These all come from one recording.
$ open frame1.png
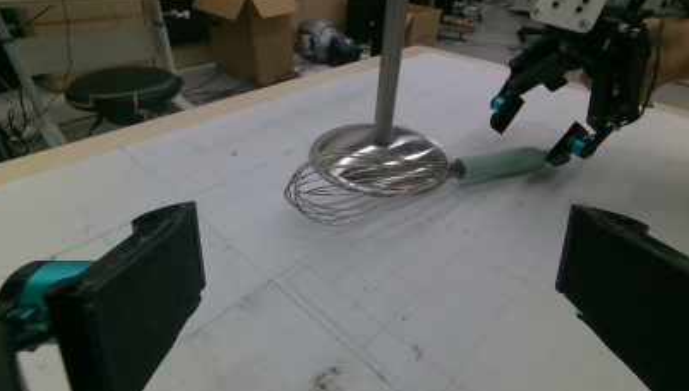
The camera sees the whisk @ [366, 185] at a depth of 345 mm.
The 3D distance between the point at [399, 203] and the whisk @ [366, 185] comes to 36 mm.
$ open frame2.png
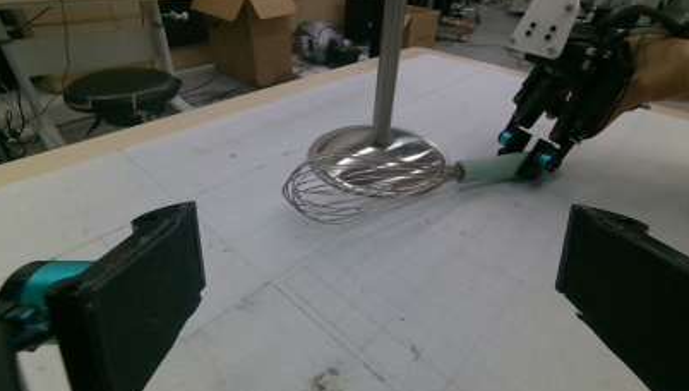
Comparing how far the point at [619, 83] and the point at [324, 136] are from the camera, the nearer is the point at [619, 83].
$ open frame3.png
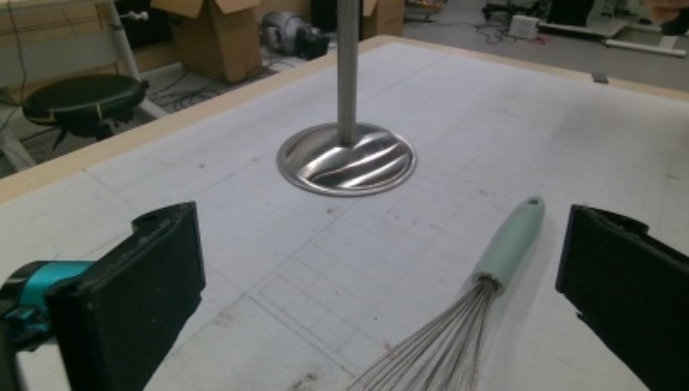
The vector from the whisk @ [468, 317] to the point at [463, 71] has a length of 490 mm.
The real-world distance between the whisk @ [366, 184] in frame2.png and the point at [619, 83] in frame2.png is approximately 227 mm.
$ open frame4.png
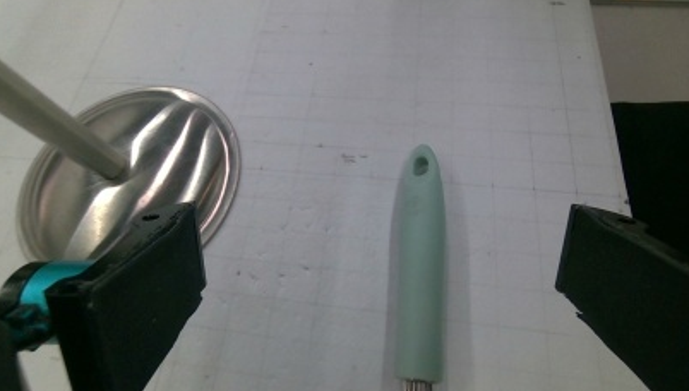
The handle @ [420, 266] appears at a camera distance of 184 mm.
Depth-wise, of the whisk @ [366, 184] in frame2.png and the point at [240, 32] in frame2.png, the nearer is the whisk @ [366, 184] in frame2.png.
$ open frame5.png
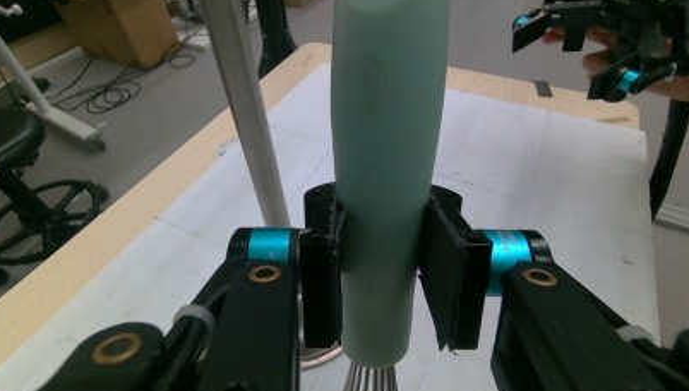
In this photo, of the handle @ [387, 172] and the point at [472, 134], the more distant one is the point at [472, 134].
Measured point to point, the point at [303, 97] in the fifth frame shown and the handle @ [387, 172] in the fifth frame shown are 538 mm apart.
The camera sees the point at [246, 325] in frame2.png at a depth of 227 mm.
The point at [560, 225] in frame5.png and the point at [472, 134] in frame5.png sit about 172 mm from each other.
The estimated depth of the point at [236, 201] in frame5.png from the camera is 445 mm.
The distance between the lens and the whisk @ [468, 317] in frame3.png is 244 mm.
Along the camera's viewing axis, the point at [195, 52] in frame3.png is 2285 mm out.
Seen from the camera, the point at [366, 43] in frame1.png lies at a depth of 3096 mm.
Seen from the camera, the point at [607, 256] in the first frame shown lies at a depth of 78 mm.
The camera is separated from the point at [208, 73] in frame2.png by 2500 mm.
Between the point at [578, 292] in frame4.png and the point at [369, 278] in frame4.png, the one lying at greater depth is the point at [369, 278] in frame4.png.
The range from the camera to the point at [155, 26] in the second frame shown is 1741 mm.
